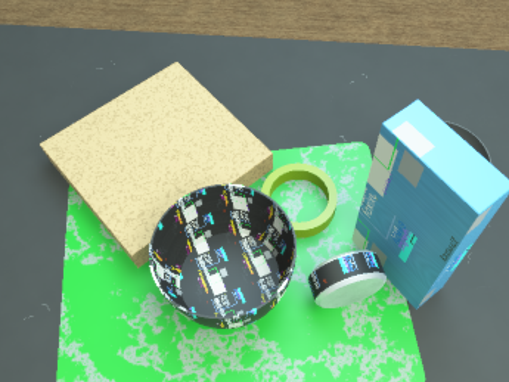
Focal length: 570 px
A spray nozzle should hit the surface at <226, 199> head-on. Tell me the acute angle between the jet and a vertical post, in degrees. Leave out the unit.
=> 83
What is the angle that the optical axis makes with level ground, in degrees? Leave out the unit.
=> 60
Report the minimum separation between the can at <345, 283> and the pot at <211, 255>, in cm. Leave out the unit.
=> 1.9
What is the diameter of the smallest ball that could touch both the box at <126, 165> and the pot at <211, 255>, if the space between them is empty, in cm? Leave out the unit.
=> 1.0
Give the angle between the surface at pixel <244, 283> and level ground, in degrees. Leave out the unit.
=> 0
